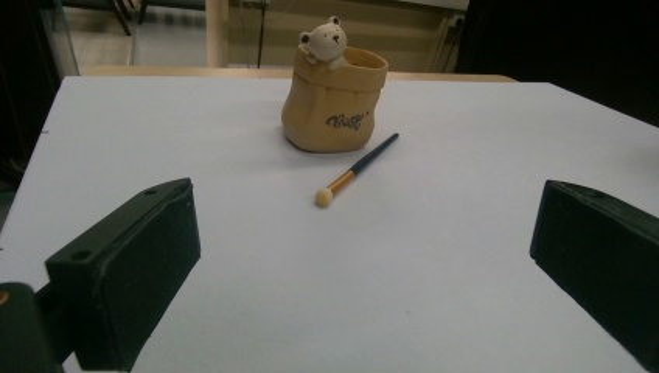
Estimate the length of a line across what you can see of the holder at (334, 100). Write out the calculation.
Physical size ≈ 7.2 cm
Edges: (292, 90), (375, 110)
Apparent size = √((375 − 292)² + (110 − 90)²) = 85 px
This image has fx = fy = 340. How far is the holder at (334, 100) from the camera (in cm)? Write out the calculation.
Distance from the camera = focal length × physical size / apparent size = 340 × 7.2 / 85 = 28.8 cm
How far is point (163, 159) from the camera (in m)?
0.25
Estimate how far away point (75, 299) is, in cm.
5.6
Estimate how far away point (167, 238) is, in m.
0.08
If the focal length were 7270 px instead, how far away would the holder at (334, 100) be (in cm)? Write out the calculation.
Distance from the camera = focal length × physical size / apparent size = 7270 × 7.2 / 85 = 615.8 cm
